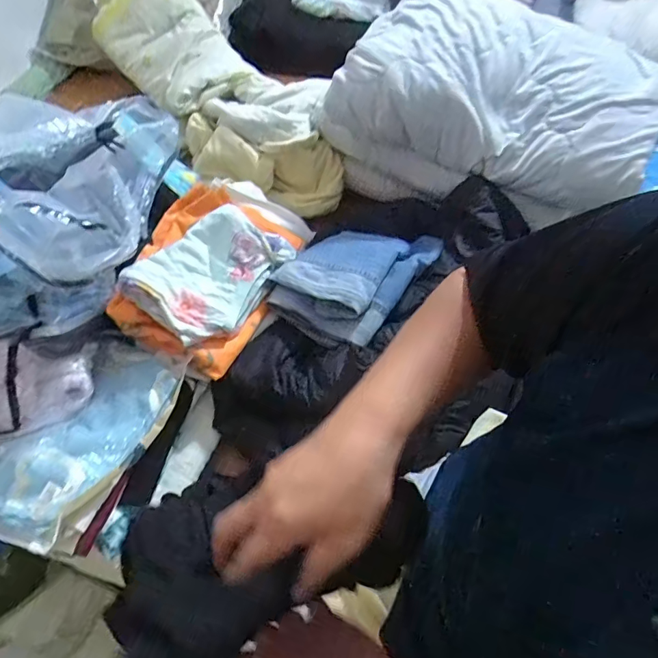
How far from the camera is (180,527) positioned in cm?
60.7

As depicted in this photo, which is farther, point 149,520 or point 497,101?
point 497,101

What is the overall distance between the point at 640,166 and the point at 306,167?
536mm

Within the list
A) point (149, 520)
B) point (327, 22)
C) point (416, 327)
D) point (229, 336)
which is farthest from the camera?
point (327, 22)

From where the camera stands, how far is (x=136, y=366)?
25.49 inches

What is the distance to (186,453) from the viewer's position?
66.2 cm

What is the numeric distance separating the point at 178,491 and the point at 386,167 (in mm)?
651

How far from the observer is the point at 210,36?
102.2 centimetres

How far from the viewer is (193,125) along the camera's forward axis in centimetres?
90.2

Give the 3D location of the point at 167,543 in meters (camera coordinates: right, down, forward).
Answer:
(-0.206, 0.273, 0.601)

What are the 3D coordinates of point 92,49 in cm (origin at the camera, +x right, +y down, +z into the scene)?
(-56.1, -66.4, 112.0)

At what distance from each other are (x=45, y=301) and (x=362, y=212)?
56.1cm

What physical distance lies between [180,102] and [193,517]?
0.787 metres

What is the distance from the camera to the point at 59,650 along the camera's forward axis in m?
0.700

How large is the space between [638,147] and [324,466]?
2.315 ft

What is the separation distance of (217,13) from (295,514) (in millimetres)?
1303

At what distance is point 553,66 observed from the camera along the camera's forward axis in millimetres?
780

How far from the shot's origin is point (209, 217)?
2.400 feet

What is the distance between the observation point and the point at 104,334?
71.8 cm

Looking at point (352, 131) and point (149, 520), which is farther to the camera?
point (352, 131)

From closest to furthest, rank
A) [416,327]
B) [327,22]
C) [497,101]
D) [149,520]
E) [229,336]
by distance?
[416,327] → [149,520] → [229,336] → [497,101] → [327,22]

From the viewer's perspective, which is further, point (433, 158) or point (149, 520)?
point (433, 158)

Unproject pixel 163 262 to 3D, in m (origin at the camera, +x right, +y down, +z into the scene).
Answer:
(-0.236, -0.094, 0.673)
